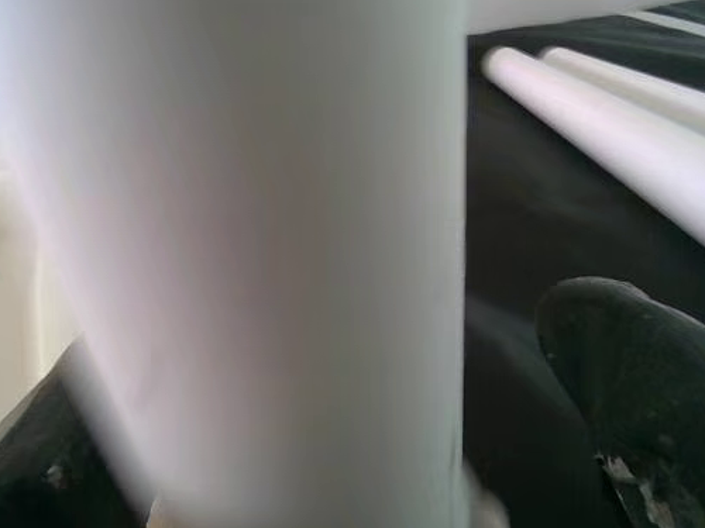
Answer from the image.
How far away does the spot at pixel <657, 435> sit from the point where this was shot? No need to be exact. Tell me briefly.
Answer: 7 cm, roughly.
Determine the distance from the spot at pixel <92, 168> to the spot at pixel <690, 400>. No need to be exact. Tell me briefly.
Answer: Roughly 8 cm in a straight line.
What distance is the spot at pixel <289, 76> from the camera at? No need to be exact. Tell me briefly.
Answer: About 7 cm from the camera.
Estimate the camera's range to the spot at pixel <75, 57>. No need to be exact. Answer in a sentence.
Answer: Its depth is about 7 cm.
